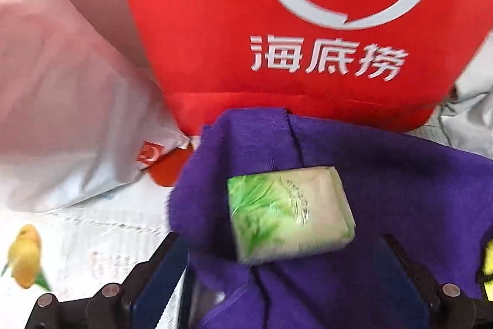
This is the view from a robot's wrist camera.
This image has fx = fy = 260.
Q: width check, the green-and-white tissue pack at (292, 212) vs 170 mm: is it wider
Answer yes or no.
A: no
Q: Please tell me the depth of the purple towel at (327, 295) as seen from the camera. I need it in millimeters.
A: 161 mm
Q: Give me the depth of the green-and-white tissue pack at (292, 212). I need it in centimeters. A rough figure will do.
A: 15 cm
